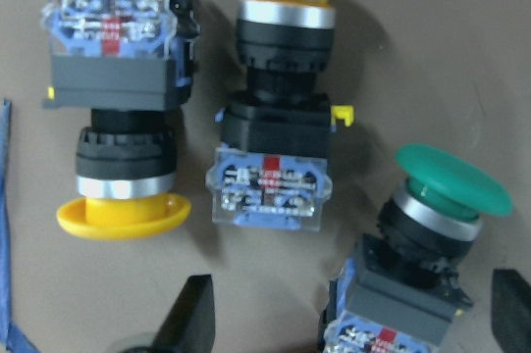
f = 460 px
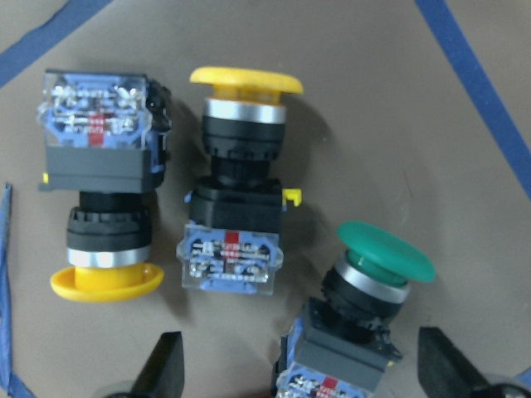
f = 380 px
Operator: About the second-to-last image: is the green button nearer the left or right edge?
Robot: right
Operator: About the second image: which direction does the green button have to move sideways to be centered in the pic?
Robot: left
